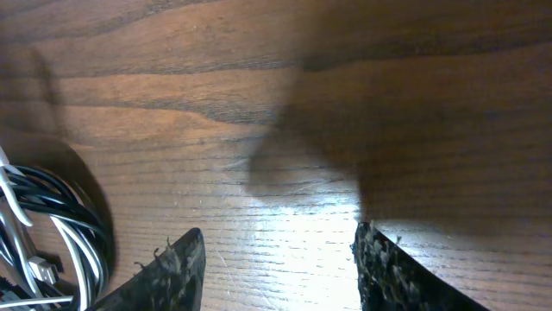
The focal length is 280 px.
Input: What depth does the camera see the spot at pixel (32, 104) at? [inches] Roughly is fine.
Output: 6
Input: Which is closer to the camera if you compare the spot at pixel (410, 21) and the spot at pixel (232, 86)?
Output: spot at pixel (410, 21)
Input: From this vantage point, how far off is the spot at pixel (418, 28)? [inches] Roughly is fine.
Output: 3
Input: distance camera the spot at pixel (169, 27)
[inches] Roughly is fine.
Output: 4
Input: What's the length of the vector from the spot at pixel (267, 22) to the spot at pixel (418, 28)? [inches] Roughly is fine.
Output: 2
